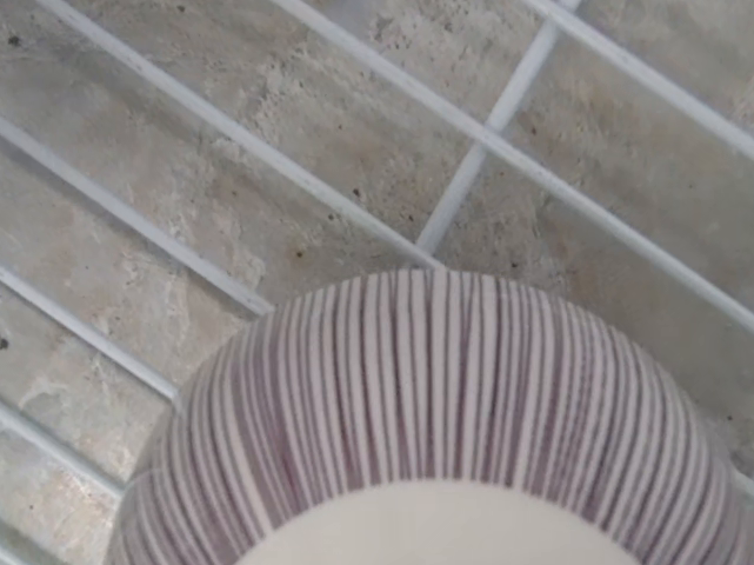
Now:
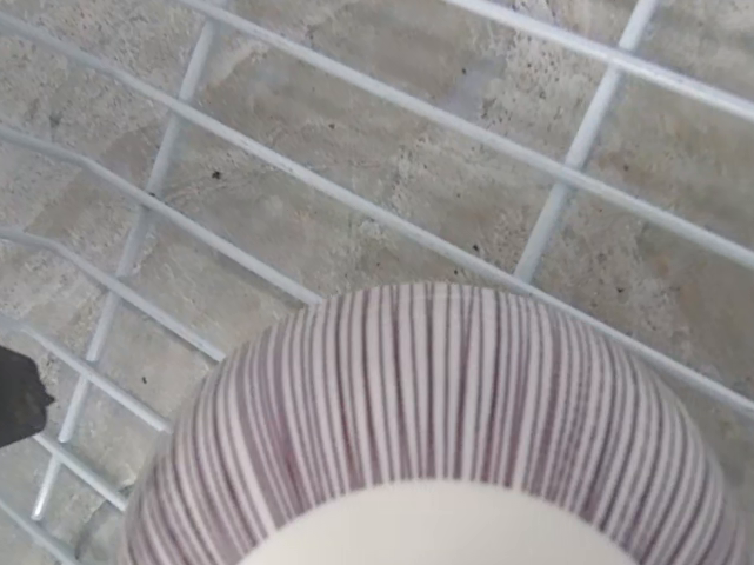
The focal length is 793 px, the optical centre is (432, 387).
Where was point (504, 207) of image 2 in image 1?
[393, 151]
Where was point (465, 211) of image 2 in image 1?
[346, 147]
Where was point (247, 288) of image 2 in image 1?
[54, 197]
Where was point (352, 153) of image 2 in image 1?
[206, 49]
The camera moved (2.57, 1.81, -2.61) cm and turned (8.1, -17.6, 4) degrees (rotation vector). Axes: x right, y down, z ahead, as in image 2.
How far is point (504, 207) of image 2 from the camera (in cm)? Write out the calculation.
Same point in image 1: (393, 151)
Lens distortion: small, but non-square pixels can throw off triangulation
Estimated depth ≈ 20.7 cm
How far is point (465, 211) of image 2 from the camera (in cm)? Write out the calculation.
Same point in image 1: (346, 147)
Lens distortion: small, but non-square pixels can throw off triangulation
Estimated depth ≈ 21.2 cm
